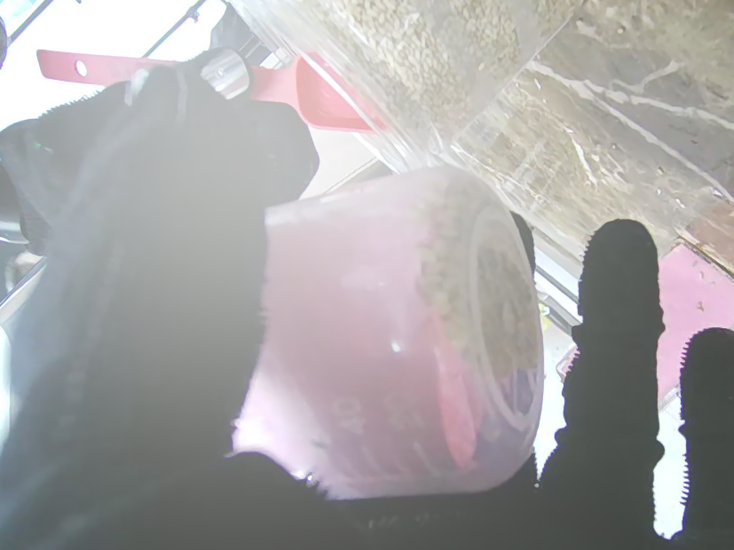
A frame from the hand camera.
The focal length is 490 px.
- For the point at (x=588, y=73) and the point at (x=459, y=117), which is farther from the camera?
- the point at (x=588, y=73)
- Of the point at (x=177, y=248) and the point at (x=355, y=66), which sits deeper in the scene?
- the point at (x=355, y=66)
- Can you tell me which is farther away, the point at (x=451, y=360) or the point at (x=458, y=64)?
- the point at (x=458, y=64)
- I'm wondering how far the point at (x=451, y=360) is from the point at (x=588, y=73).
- 17.9cm
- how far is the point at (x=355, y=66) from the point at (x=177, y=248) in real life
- 10.1cm
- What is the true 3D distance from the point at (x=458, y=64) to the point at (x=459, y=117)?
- 1.9cm
